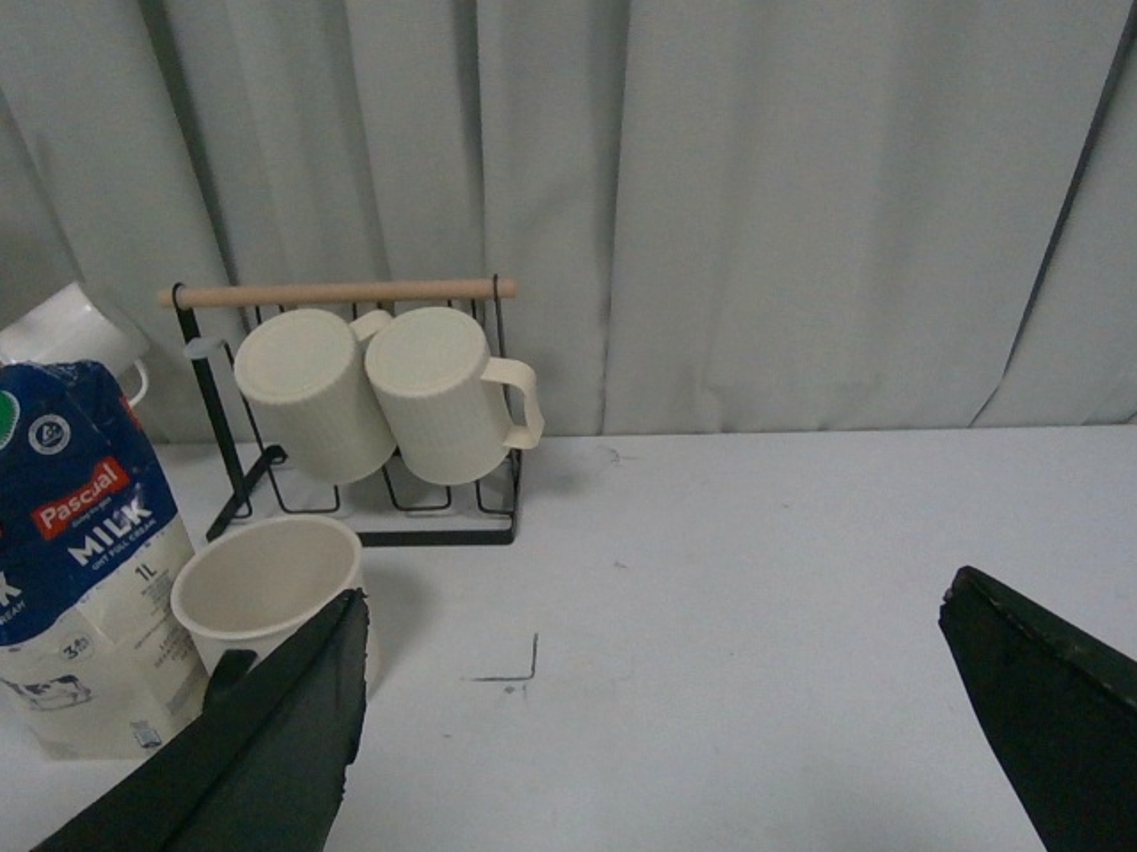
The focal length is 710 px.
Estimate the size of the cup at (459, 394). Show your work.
True size ≈ 11.6 cm
Edges: (421, 309), (492, 468)
Size in pixels = √((492 − 421)² + (468 − 309)²) = 174 px
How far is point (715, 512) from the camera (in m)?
0.542
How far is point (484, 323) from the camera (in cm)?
49.9
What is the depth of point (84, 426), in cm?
30.3
